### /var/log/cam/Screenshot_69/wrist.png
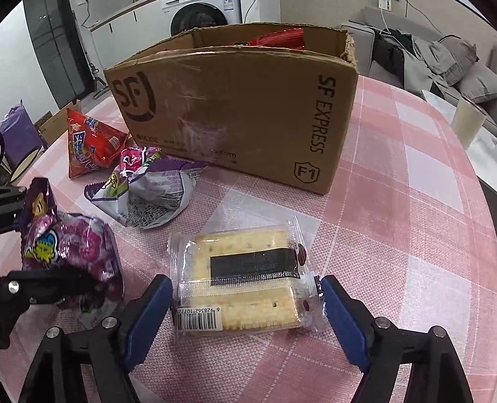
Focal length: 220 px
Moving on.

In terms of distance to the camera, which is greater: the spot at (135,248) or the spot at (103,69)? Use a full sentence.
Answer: Between the spot at (135,248) and the spot at (103,69), the object deeper in the scene is the spot at (103,69).
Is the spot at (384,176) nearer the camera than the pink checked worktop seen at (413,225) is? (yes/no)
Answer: no
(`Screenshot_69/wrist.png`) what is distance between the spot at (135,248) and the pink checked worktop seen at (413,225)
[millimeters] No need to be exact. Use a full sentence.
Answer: Taking depth into account, the spot at (135,248) and the pink checked worktop seen at (413,225) are 207 millimetres apart.
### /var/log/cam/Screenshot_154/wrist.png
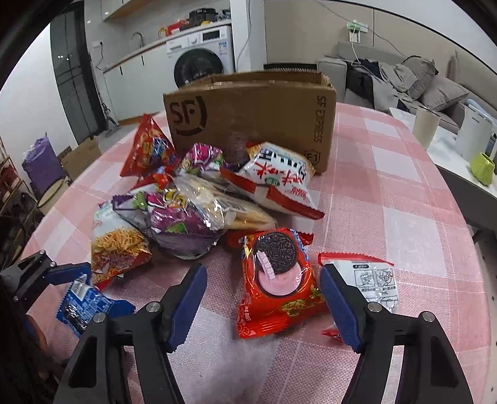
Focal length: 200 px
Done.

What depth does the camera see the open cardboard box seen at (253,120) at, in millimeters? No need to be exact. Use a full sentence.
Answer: The range from the camera to the open cardboard box seen at (253,120) is 191 millimetres.
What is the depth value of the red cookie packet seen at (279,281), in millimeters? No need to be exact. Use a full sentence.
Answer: The distance from the camera to the red cookie packet seen at (279,281) is 109 millimetres.
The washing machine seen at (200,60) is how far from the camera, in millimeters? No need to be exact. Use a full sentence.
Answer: The washing machine seen at (200,60) lies at roughly 1371 millimetres from the camera.
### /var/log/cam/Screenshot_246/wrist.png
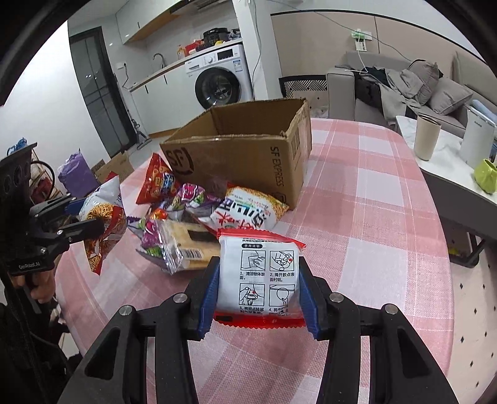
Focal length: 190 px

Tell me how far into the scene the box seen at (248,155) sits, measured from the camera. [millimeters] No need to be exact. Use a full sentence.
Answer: Measured from the camera, the box seen at (248,155) is 195 millimetres away.
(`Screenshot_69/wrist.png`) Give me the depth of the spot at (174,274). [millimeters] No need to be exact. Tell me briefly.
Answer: The spot at (174,274) is at a depth of 116 millimetres.
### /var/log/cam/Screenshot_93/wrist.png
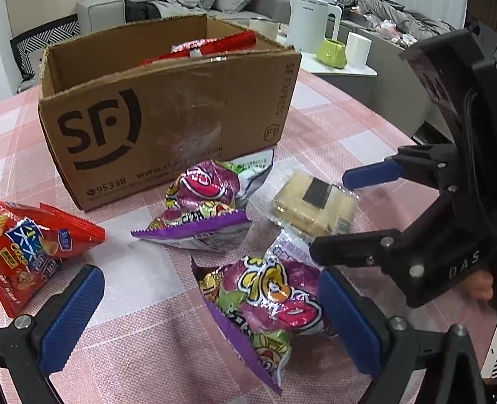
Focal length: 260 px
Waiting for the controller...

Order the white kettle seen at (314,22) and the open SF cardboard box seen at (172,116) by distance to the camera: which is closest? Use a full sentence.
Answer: The white kettle seen at (314,22) and the open SF cardboard box seen at (172,116) differ in depth, and the closer of them is the open SF cardboard box.
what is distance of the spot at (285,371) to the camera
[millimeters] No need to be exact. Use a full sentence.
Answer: The camera sees the spot at (285,371) at a depth of 124 millimetres.
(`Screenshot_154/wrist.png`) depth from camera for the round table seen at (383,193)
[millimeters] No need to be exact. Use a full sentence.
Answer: Seen from the camera, the round table seen at (383,193) lies at a depth of 189 millimetres.
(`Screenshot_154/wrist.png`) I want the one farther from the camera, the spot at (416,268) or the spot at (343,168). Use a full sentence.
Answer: Of the two, the spot at (416,268) and the spot at (343,168), the farther is the spot at (343,168).
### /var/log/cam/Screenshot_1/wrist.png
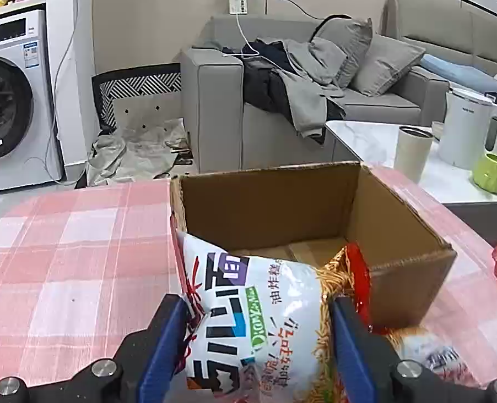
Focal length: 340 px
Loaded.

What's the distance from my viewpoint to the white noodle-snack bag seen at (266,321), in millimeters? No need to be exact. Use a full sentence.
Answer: The white noodle-snack bag seen at (266,321) has a depth from the camera of 101 millimetres.
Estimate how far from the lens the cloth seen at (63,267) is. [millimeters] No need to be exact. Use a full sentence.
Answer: Measured from the camera, the cloth seen at (63,267) is 336 millimetres away.
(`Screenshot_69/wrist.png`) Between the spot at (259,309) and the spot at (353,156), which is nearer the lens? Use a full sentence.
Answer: Out of the spot at (353,156) and the spot at (259,309), closest to the camera is the spot at (259,309).
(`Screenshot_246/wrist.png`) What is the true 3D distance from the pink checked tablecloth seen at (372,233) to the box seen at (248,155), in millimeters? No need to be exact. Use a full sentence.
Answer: The distance separating the pink checked tablecloth seen at (372,233) and the box seen at (248,155) is roughly 162 millimetres.
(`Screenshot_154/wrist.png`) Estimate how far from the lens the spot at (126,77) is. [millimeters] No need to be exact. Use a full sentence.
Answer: The spot at (126,77) appears at a camera distance of 1662 millimetres.
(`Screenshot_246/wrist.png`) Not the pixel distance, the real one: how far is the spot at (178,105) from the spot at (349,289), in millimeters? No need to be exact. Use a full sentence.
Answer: The vector from the spot at (178,105) to the spot at (349,289) has a length of 2316 millimetres.
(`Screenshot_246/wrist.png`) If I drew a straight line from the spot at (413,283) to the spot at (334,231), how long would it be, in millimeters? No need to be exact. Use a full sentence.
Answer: In the real scene, the spot at (413,283) and the spot at (334,231) are separated by 109 millimetres, point to point.
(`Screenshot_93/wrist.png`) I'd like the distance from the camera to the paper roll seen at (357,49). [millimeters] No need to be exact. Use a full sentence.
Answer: Along the camera's viewing axis, the paper roll seen at (357,49) is 770 millimetres out.
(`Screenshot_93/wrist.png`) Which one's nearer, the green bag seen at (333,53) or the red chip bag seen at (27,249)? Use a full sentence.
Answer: Of the green bag seen at (333,53) and the red chip bag seen at (27,249), the lower depth value goes to the red chip bag.
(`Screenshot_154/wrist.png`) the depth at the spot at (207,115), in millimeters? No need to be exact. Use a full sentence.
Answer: From where the picture was taken, the spot at (207,115) is about 204 millimetres away.
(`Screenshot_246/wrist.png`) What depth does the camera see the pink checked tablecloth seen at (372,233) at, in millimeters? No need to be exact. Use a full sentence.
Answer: The pink checked tablecloth seen at (372,233) sits 186 millimetres from the camera.
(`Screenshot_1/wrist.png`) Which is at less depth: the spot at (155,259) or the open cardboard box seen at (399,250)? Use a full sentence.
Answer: Between the spot at (155,259) and the open cardboard box seen at (399,250), the one that comes first in depth is the open cardboard box seen at (399,250).
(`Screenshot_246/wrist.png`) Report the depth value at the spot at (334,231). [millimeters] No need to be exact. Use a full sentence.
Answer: The z-distance from the camera to the spot at (334,231) is 200 millimetres.
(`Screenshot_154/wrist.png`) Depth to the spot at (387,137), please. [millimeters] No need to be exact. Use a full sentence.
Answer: The photo places the spot at (387,137) at a depth of 289 millimetres.
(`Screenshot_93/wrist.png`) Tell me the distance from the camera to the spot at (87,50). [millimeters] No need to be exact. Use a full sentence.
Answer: Along the camera's viewing axis, the spot at (87,50) is 189 millimetres out.
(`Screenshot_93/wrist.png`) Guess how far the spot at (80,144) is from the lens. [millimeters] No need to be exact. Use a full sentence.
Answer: From where the picture was taken, the spot at (80,144) is about 128 millimetres away.
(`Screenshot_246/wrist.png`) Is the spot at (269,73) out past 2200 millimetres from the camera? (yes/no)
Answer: no
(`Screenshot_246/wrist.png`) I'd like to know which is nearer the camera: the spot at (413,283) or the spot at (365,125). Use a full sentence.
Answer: Comparing the spot at (413,283) and the spot at (365,125), the smaller distance from the camera belongs to the spot at (413,283).
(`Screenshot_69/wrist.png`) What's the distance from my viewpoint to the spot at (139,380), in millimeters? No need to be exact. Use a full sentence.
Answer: The camera is separated from the spot at (139,380) by 81 millimetres.
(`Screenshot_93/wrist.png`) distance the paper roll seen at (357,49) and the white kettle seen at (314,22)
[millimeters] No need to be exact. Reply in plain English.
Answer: Straight-line distance, the paper roll seen at (357,49) to the white kettle seen at (314,22): 190 millimetres.
